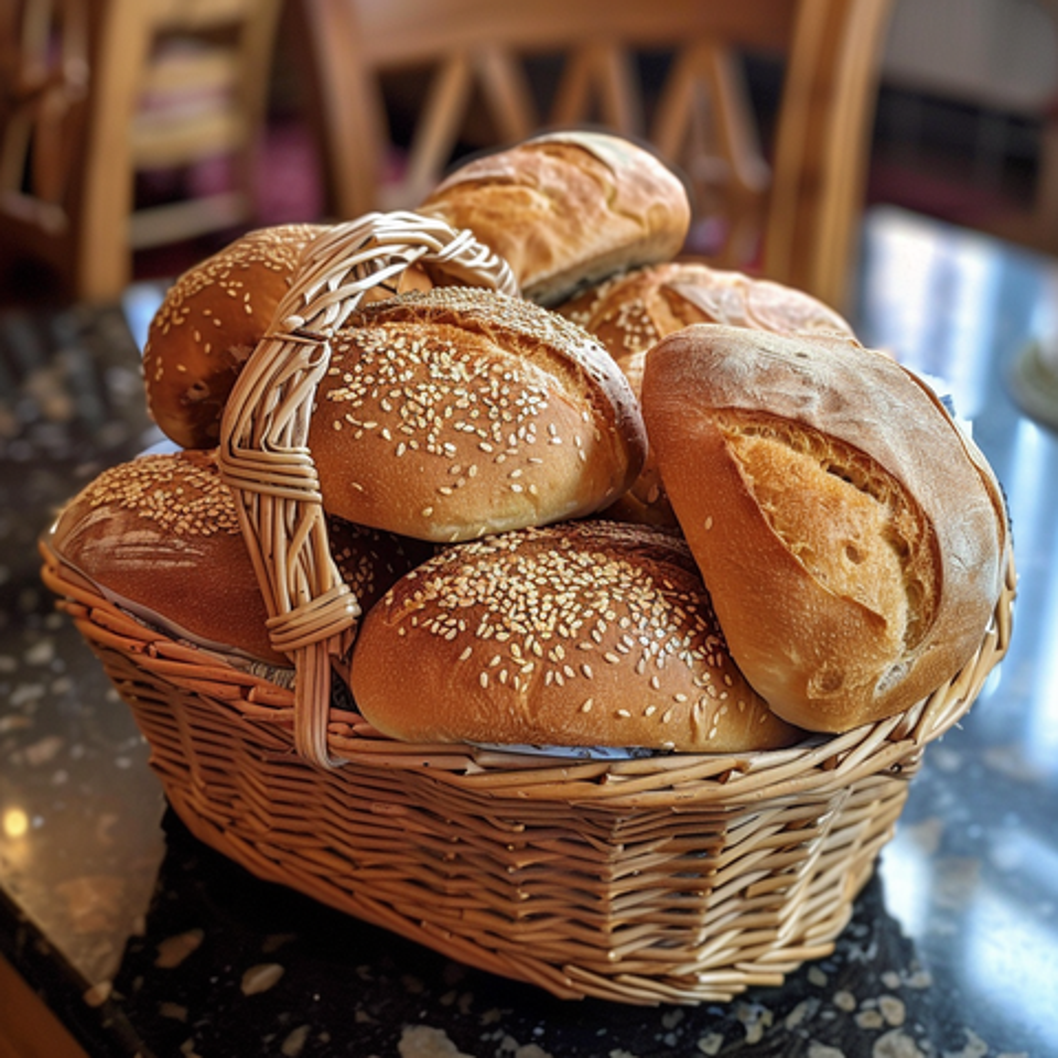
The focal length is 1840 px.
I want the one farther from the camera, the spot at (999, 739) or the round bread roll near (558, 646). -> the spot at (999, 739)
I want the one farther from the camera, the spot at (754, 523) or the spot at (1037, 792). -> the spot at (1037, 792)
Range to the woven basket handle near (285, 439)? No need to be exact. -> 63 cm
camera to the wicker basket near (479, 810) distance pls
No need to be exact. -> 63 cm
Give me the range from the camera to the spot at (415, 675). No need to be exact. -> 62 cm
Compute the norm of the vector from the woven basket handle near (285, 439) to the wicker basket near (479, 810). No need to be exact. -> 14 cm
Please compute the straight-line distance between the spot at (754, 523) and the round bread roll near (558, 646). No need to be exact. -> 8 cm
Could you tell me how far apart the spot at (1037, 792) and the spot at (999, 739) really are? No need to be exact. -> 4 cm
